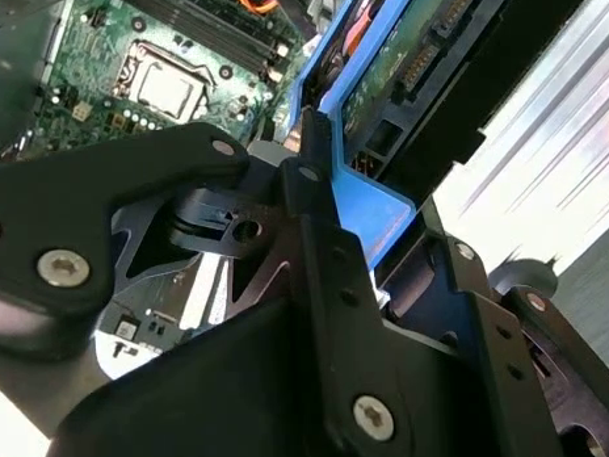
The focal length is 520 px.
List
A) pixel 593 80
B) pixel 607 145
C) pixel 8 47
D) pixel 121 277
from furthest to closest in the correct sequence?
pixel 607 145
pixel 593 80
pixel 8 47
pixel 121 277

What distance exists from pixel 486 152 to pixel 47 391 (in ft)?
1.481

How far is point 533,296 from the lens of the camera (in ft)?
0.402

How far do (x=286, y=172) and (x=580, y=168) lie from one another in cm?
43.6

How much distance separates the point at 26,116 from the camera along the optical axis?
448 mm

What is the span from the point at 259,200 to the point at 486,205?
0.424 meters

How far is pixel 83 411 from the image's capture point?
6.0cm

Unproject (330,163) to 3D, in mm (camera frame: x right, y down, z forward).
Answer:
(7, -17, 133)

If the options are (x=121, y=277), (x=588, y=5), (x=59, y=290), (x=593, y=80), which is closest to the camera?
(x=59, y=290)

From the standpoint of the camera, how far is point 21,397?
0.065 metres

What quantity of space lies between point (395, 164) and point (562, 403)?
0.067m

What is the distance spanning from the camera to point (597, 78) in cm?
41.8

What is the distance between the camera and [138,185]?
0.293 ft

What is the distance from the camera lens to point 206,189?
0.104 m

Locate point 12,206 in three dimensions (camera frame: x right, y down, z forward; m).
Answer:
(-0.041, -0.003, 0.074)

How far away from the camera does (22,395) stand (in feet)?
0.214

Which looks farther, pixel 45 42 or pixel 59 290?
pixel 45 42

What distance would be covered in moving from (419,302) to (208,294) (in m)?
0.356

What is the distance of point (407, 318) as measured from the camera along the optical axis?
12.9cm

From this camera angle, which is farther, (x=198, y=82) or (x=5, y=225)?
(x=198, y=82)

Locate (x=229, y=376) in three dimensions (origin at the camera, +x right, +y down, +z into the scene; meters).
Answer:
(-0.010, 0.020, 0.071)

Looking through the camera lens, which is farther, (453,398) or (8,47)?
(8,47)
